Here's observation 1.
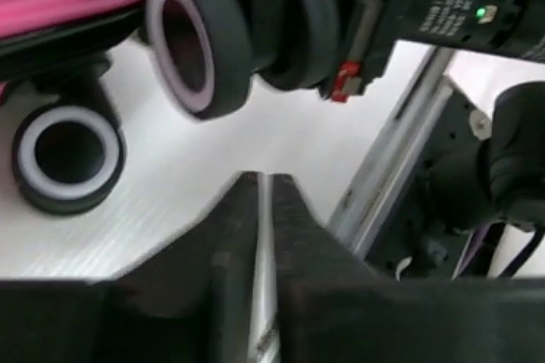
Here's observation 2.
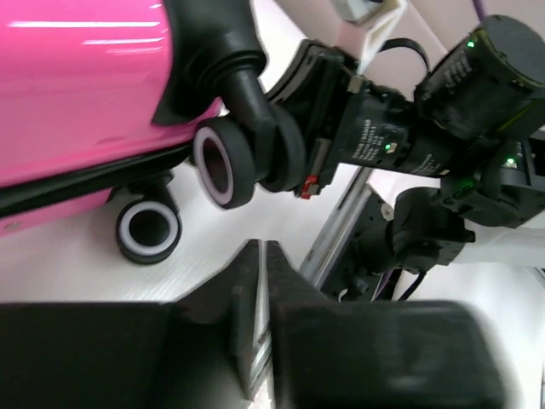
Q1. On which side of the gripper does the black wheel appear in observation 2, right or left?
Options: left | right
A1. left

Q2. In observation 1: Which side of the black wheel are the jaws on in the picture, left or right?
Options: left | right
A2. right

